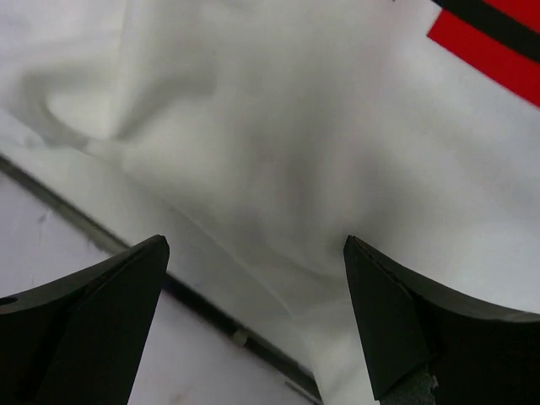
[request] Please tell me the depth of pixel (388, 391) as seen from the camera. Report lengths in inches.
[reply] 3.8 inches
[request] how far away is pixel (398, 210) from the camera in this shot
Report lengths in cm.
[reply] 13.9 centimetres
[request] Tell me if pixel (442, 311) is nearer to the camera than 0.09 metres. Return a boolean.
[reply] true
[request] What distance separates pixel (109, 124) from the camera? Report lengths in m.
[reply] 0.147 metres
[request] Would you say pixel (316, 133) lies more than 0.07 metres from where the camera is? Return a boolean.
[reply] true
